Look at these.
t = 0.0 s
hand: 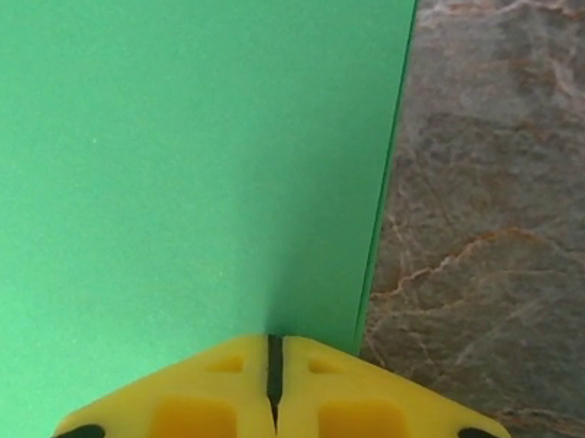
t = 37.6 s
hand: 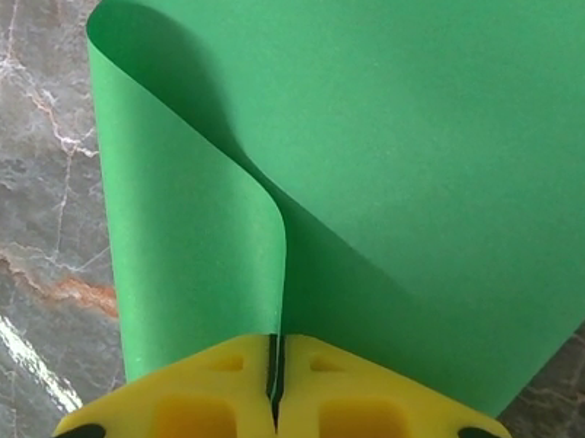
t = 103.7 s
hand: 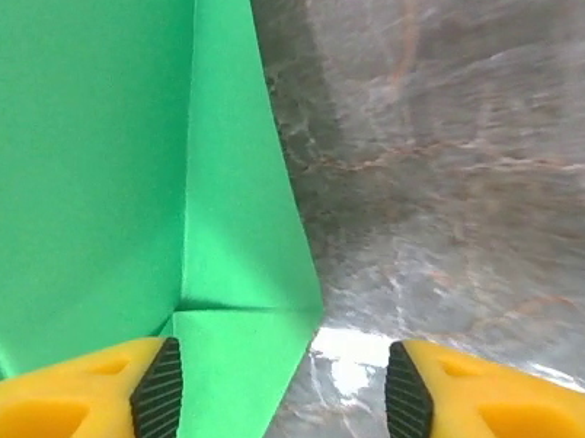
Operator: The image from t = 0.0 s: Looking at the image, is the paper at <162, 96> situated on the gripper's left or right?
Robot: left
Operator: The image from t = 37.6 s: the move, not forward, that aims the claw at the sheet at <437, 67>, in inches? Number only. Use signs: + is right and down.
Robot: (0.9, -1.9)
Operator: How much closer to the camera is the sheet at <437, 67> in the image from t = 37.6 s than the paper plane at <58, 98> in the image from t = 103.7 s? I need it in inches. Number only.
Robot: 1.0
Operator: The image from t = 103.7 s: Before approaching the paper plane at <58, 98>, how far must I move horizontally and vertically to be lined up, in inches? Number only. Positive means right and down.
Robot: (-1.7, -1.4)
